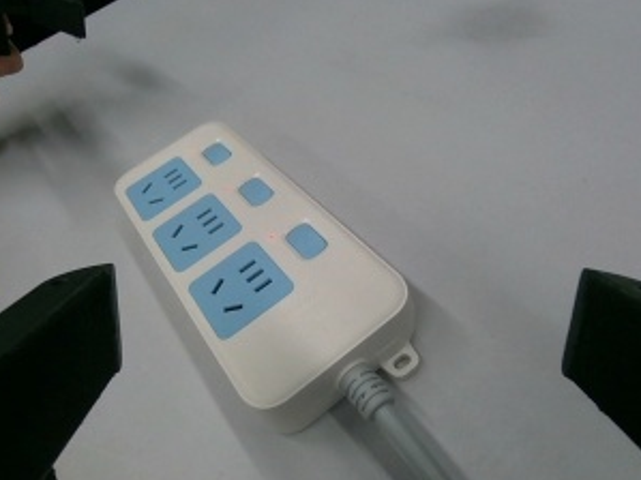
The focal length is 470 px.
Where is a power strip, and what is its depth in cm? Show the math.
Pixel: (294, 301)
Opposite edges: (193, 319), (343, 226)
Span in the image = sqrt((343 - 193)^2 + (319 - 226)^2) = 176 px
Physical span ≈ 6.9 cm
Depth = focal length * physical span / span in the image = 470 * 6.9 / 176 = 18.4 cm
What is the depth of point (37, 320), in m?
0.07
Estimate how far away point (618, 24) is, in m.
0.26
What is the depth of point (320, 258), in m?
0.18
